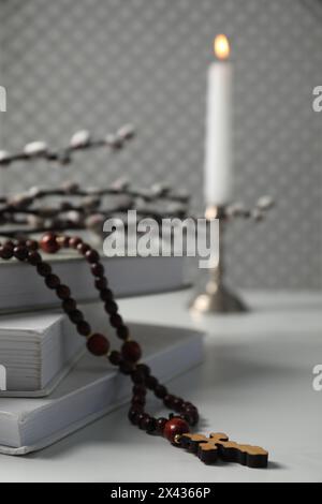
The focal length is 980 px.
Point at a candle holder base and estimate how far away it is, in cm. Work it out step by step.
Position in the image: (217, 301)
Edge pixels: (192, 299), (246, 306)
Apparent span = √((246 − 192)² + (306 − 299)²) = 54 px
Physical span ≈ 4.8 cm
Depth = focal length × physical span ÷ apparent span = 980 × 4.8 ÷ 54 = 87.1 cm
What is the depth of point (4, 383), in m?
0.54
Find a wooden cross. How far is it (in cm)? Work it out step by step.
Position in the image: (223, 449)
Edge pixels: (180, 440), (267, 459)
Apparent span = √((267 − 180)² + (459 − 440)²) = 89 px
Physical span ≈ 4.7 cm
Depth = focal length × physical span ÷ apparent span = 980 × 4.7 ÷ 89 = 51.8 cm
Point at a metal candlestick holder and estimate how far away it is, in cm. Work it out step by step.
Position in the image: (216, 273)
Edge pixels: (210, 312), (242, 204)
Apparent span = √((242 − 210)² + (312 − 204)²) = 113 px
Physical span ≈ 10.0 cm
Depth = focal length × physical span ÷ apparent span = 980 × 10.0 ÷ 113 = 86.7 cm
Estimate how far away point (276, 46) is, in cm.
107.1
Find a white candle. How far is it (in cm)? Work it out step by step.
Position in the image: (219, 128)
Edge pixels: (217, 203), (221, 35)
Apparent span = √((221 − 217)² + (203 − 35)²) = 168 px
Physical span ≈ 15.2 cm
Depth = focal length × physical span ÷ apparent span = 980 × 15.2 ÷ 168 = 88.7 cm
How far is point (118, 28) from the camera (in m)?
1.09
